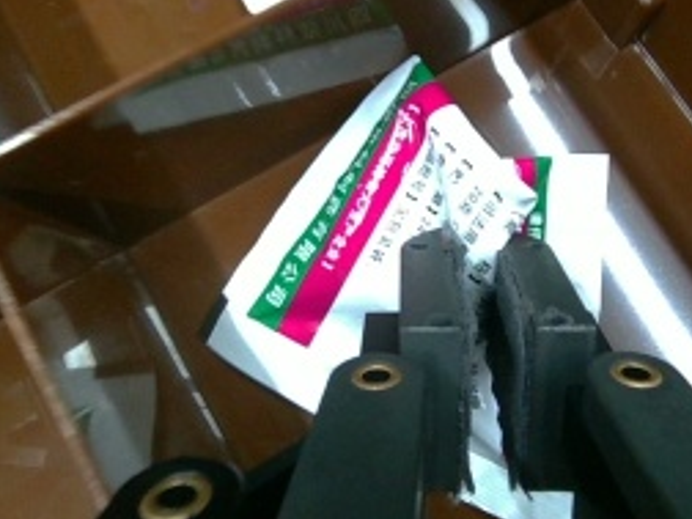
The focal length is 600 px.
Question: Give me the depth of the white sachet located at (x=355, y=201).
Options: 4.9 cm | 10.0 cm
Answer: 10.0 cm

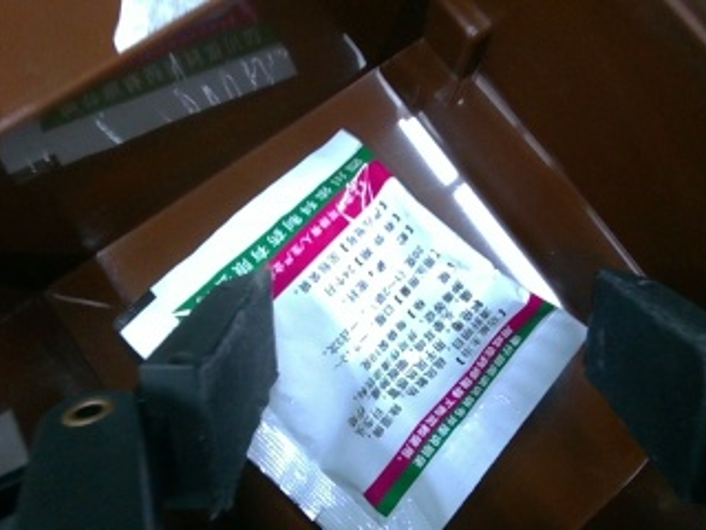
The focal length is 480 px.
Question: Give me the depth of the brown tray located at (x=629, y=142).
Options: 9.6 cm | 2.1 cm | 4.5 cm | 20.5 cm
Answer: 9.6 cm

